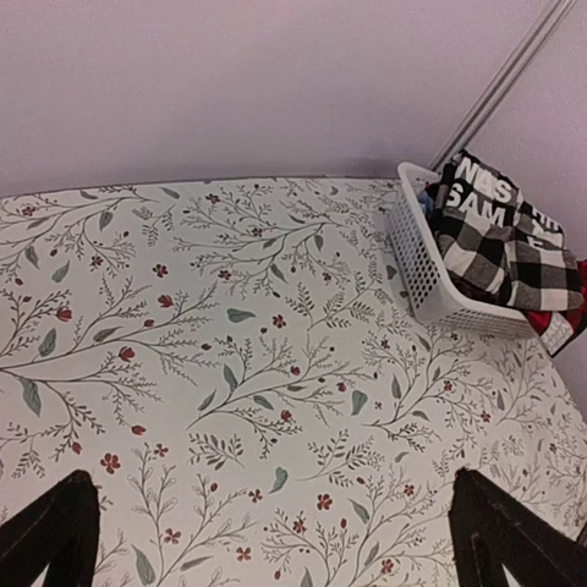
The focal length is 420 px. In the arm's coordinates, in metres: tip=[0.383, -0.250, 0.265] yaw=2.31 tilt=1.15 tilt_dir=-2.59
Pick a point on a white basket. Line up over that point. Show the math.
White basket: pixel (439, 302)
Where the gripper would land: (151, 540)
Offset right in the picture ~ 0.299 m
Offset up in the picture ~ 0.273 m
Picture right, in the arm's axes = (cos(yaw), sin(yaw)) = (cos(2.31), sin(2.31)) = (-0.674, 0.739)
Picture up, in the arm's axes = (-sin(yaw), cos(yaw)) = (-0.739, -0.674)
Move = offset right * picture right + offset up * picture up = 0.299 * (-0.674, 0.739) + 0.273 * (-0.739, -0.674) = (-0.403, 0.037) m
Goal = tip + move = (0.383, -0.250) + (-0.403, 0.037) = (-0.020, -0.213) m
Distance to move = sqrt((-0.403)**2 + 0.037**2) = 0.405 m
Lined up already (within 0.02 m)? 0.405 >= 0.02, so no
